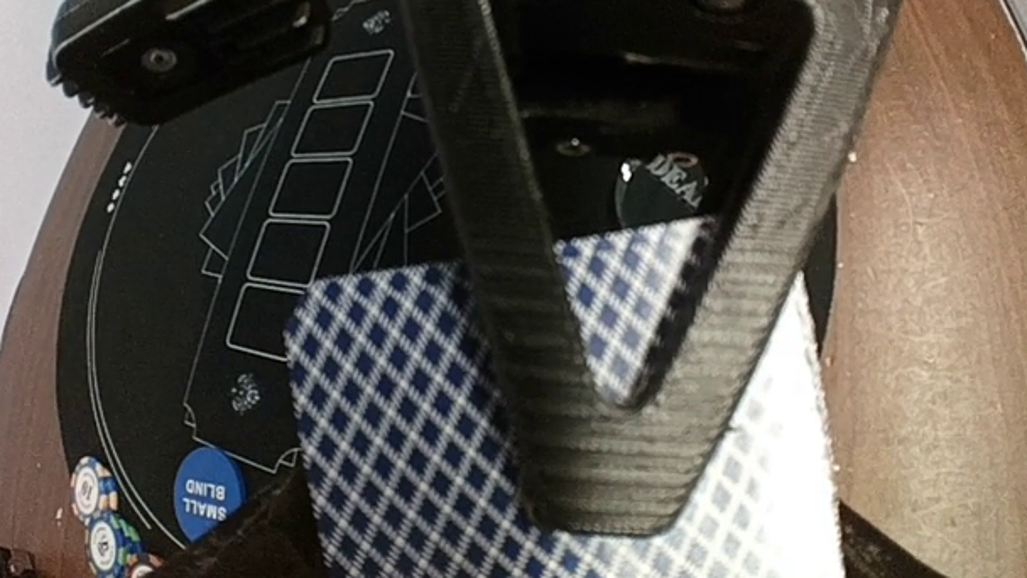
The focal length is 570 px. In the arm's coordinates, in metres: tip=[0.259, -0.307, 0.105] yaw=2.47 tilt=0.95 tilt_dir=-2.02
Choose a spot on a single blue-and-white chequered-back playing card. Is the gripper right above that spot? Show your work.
Single blue-and-white chequered-back playing card: pixel (407, 479)
Where the gripper would land: (545, 517)
Offset right in the picture ≈ -0.005 m
Offset up in the picture ≈ 0.004 m
Picture right, in the arm's axes = (cos(yaw), sin(yaw)) = (cos(2.47), sin(2.47)) = (-0.783, 0.622)
Picture up, in the arm's axes = (-sin(yaw), cos(yaw)) = (-0.622, -0.783)
Move = offset right · picture right + offset up · picture up = -0.005 · (-0.783, 0.622) + 0.004 · (-0.622, -0.783) = (0.001, -0.006) m
Target = tip + move = (0.259, -0.307) + (0.001, -0.006) = (0.260, -0.313) m
Length of the move = √(0.001² + (-0.006)²) = 0.006 m
Lined up (within 0.02 m)? 0.006 < 0.02, so yes
